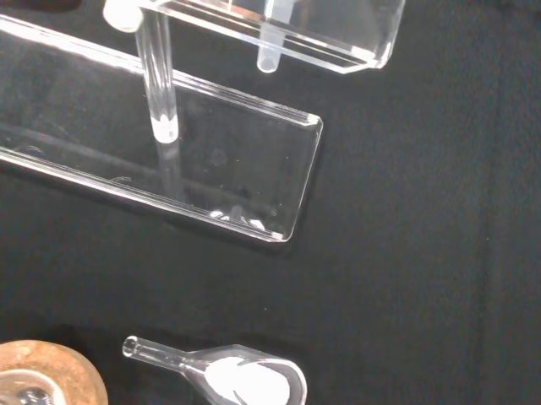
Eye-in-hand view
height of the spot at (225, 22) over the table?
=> around 177 mm
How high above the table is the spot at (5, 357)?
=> around 32 mm
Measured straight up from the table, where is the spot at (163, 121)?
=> around 32 mm
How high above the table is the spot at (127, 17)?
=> around 150 mm
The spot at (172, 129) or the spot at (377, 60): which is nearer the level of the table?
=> the spot at (172, 129)
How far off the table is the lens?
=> around 316 mm
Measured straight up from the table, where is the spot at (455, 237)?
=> around 0 mm
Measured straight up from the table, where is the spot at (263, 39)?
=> around 176 mm
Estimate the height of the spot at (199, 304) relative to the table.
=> around 0 mm
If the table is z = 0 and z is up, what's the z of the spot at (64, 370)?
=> around 29 mm
